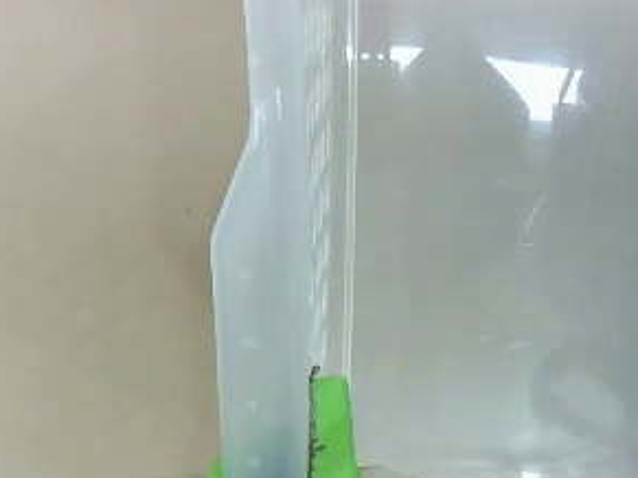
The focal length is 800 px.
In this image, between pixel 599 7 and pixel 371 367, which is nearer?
pixel 599 7

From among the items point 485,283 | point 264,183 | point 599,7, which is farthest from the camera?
point 485,283

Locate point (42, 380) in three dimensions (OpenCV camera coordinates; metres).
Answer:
(-0.093, 0.048, 0.255)

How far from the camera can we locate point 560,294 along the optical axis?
0.706 feet

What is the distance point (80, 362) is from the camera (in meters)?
0.249

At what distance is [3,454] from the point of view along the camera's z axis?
0.269 m

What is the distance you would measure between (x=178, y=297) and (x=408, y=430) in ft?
0.266

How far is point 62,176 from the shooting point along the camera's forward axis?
22.8 centimetres

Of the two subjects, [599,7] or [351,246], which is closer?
[599,7]

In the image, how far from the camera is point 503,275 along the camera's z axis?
215 mm

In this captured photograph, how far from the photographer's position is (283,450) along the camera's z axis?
119mm

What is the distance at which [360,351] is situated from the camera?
0.767 ft

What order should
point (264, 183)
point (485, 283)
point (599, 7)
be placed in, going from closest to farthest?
point (264, 183), point (599, 7), point (485, 283)

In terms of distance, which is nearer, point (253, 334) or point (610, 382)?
point (253, 334)

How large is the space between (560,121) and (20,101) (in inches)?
6.05

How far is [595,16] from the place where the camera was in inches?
7.40

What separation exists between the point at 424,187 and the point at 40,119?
4.46 inches

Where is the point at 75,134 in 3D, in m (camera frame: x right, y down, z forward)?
(-0.071, -0.030, 0.224)

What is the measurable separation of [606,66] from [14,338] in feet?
0.659

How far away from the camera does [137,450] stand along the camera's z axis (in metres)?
0.257

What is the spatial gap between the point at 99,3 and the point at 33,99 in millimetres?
36

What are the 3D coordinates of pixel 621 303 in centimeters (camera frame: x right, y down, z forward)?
(8.6, 1.8, 21.4)

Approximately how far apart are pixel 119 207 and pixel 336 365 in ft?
0.259
